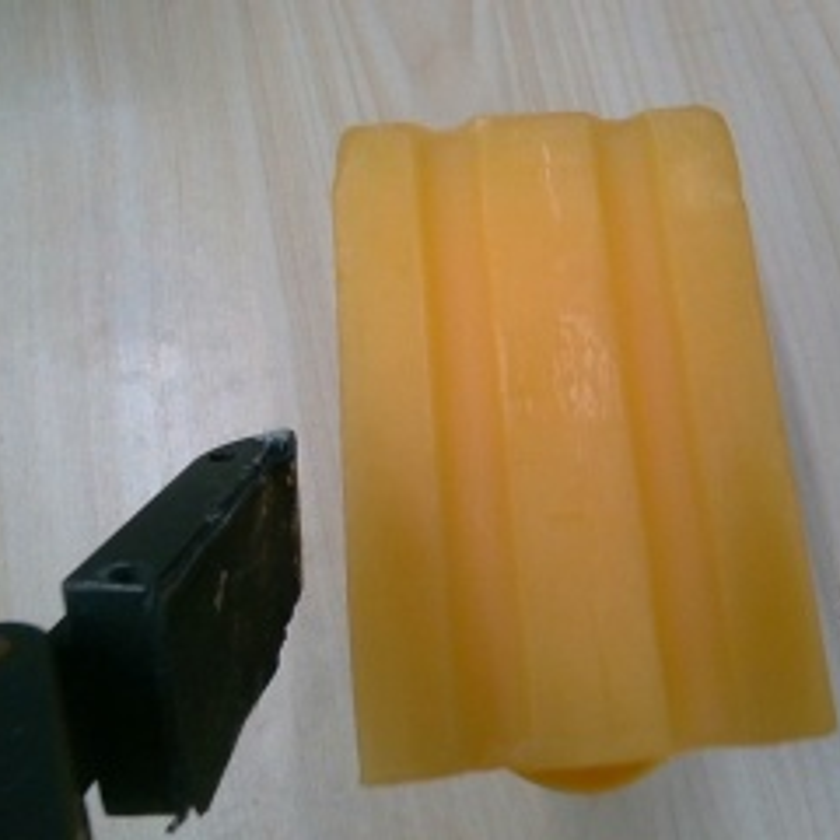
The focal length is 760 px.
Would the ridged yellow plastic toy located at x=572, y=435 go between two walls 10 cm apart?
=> yes
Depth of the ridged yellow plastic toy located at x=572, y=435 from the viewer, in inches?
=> 4.7 in, roughly.
